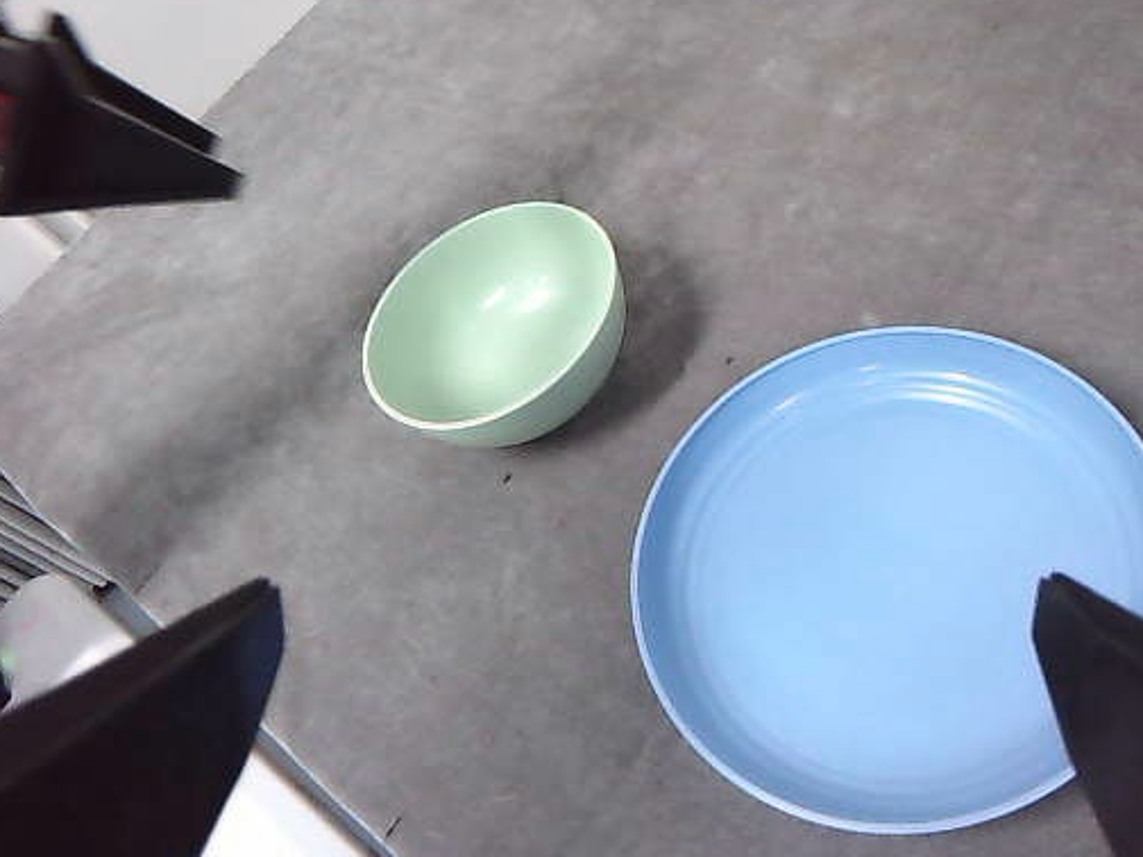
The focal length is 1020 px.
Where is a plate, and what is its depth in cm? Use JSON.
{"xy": [908, 572], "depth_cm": 39.2}
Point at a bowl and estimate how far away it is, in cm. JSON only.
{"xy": [493, 323], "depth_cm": 55.5}
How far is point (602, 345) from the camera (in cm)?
46.1
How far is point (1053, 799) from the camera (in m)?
0.336
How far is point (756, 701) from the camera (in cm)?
38.2
